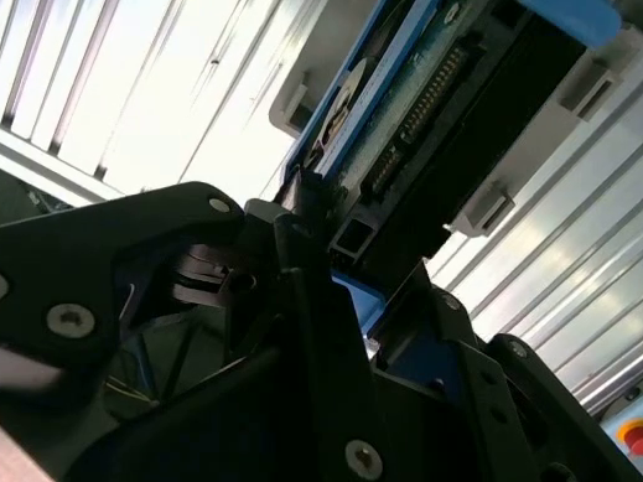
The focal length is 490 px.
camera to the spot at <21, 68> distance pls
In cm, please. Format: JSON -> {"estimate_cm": 37.0}
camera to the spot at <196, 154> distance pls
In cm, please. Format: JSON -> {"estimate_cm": 40.2}
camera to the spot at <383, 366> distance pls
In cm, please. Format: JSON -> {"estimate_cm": 13.1}
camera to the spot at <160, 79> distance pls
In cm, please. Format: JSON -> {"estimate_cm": 37.2}
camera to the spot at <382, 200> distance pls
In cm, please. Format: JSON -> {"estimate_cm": 12.5}
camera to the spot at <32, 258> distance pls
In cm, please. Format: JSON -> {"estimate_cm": 7.6}
